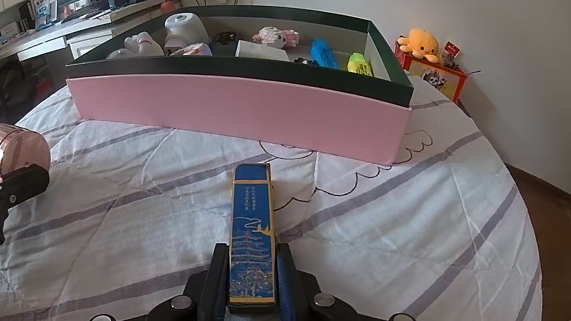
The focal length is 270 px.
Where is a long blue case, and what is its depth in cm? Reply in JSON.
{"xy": [253, 235], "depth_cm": 10.9}
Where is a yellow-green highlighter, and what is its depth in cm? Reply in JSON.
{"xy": [360, 62], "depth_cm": 23.9}
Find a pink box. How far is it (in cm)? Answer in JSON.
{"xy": [238, 111], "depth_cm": 16.3}
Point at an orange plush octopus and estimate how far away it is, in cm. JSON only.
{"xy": [423, 42], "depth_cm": 76.0}
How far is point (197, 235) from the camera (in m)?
0.12
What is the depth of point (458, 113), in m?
0.21
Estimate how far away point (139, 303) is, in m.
0.10
